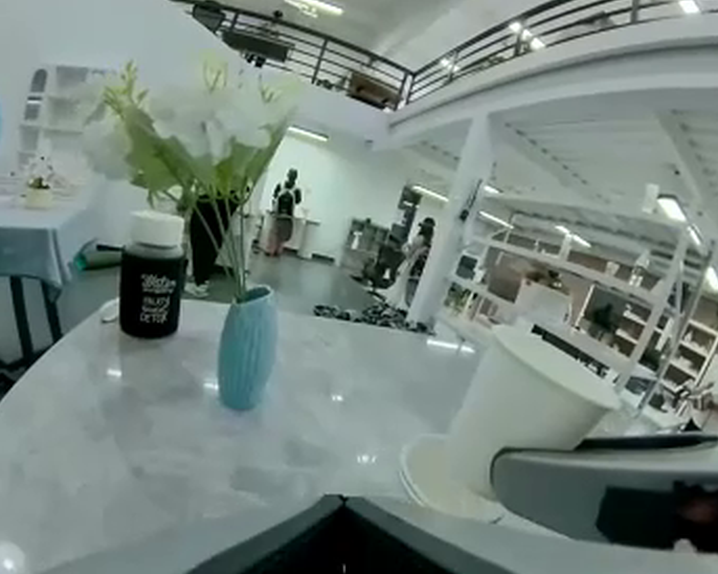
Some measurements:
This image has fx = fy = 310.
Prompt: Find the dark jar. Give the pixel, then the depth in inches. Answer null if you can't see it.
Response: column 149, row 279, 13.6 inches

Prompt: Estimate depth: point column 302, row 49. (Unit: inches)
Response: 171.2

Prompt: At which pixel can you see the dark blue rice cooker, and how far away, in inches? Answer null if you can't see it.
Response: null

Prompt: What is the distance between the camera and point column 137, row 449? (Unit: inches)
Response: 7.8

